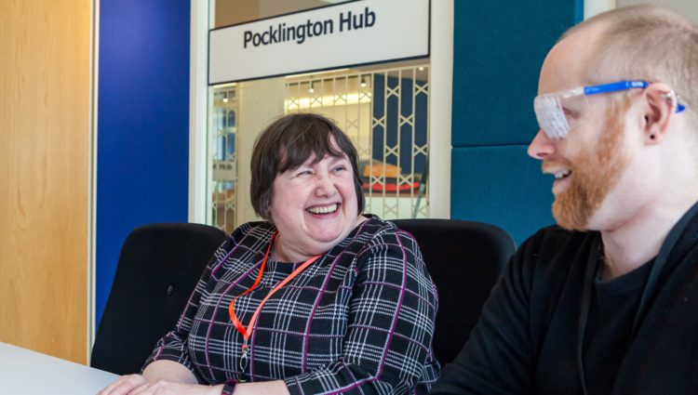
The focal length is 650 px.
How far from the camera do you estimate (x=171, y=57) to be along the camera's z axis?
3443 mm

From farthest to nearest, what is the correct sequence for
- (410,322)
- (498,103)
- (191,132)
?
(191,132) → (498,103) → (410,322)

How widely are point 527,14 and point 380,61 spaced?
674mm

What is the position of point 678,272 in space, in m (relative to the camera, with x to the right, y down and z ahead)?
(0.46, 0.10, 0.91)

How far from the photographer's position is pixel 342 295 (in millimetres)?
1482

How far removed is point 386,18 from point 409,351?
1595mm

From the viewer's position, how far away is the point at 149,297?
1.94 m

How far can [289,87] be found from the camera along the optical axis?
305 centimetres

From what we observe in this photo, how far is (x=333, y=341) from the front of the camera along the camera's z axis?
145 centimetres

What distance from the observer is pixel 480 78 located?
2.30 metres

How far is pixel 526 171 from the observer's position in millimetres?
2174

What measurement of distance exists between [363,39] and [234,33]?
2.74 ft

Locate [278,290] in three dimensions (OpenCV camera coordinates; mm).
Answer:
(-170, 225, 1579)

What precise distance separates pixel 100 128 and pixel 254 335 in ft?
8.34

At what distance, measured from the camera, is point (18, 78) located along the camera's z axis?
353 centimetres

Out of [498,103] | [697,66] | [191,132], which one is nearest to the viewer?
[697,66]

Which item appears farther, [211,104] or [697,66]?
[211,104]

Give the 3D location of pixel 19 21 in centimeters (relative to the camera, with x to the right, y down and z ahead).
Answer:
(-179, -95, 354)

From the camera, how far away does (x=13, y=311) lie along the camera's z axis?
349 cm

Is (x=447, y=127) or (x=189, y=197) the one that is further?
(x=189, y=197)

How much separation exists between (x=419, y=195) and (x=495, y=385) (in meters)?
1.46

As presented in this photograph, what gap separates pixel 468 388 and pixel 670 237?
425 millimetres

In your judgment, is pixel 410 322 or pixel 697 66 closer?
pixel 697 66
